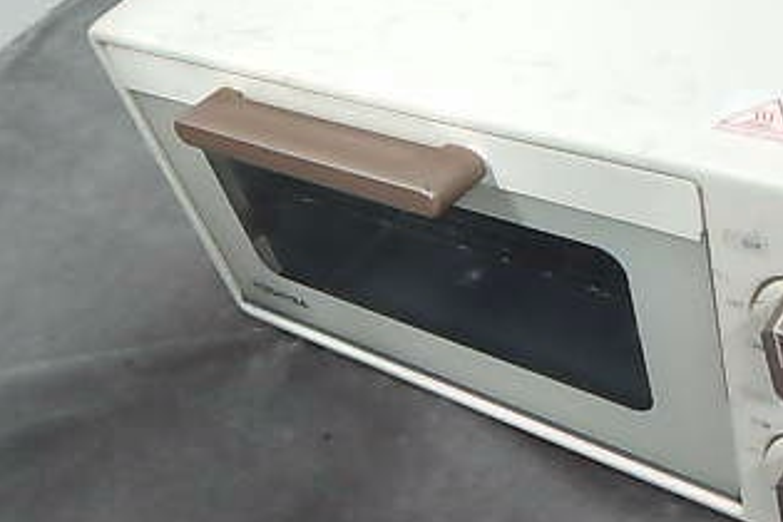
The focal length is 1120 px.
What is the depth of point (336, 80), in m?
0.405
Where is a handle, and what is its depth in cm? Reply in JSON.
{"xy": [389, 170], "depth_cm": 38.5}
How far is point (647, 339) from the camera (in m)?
0.398
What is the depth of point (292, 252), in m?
0.567
